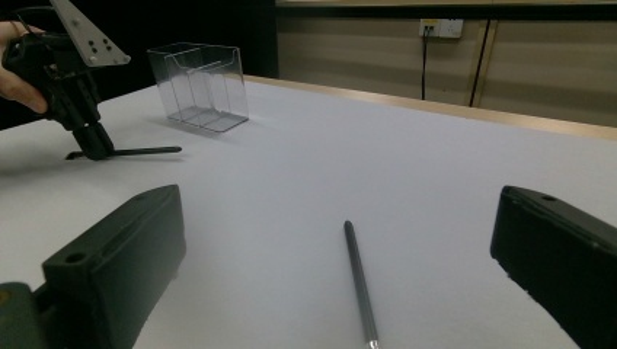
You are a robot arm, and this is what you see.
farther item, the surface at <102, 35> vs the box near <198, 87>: The box near <198, 87>.
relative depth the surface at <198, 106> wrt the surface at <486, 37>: -32.9 inches.
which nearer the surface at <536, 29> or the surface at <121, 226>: The surface at <121, 226>.
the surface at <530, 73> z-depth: 49.1 inches.
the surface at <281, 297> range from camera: 8.0 inches.
